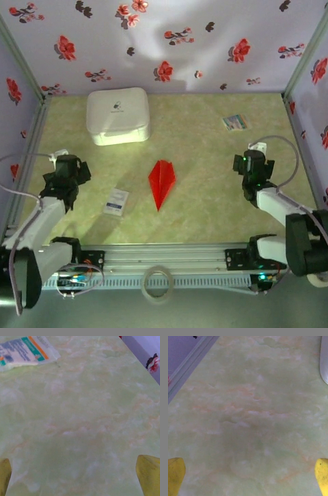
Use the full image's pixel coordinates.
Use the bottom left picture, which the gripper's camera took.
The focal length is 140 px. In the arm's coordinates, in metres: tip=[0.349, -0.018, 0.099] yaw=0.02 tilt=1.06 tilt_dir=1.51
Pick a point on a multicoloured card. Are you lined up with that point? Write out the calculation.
Multicoloured card: pixel (19, 350)
Spot straight below the gripper: (63, 483)
Offset right in the image ≈ -0.089 m
Offset up in the image ≈ 0.229 m
Image right, in the arm's axes = (cos(yaw), sin(yaw)) = (cos(0.02), sin(0.02)) = (1.000, 0.020)
Image up, in the arm's axes = (-sin(yaw), cos(yaw)) = (-0.020, 1.000)
Move = offset right * image right + offset up * image up = -0.089 * (1.000, 0.020) + 0.229 * (-0.020, 1.000) = (-0.094, 0.227) m
Target = tip + move = (0.349, -0.018) + (-0.094, 0.227) = (0.255, 0.209) m
Distance to move = sqrt((-0.094)^2 + 0.227^2) = 0.246 m
Lined up (within 0.02 m)? 0.246 >= 0.02, so no
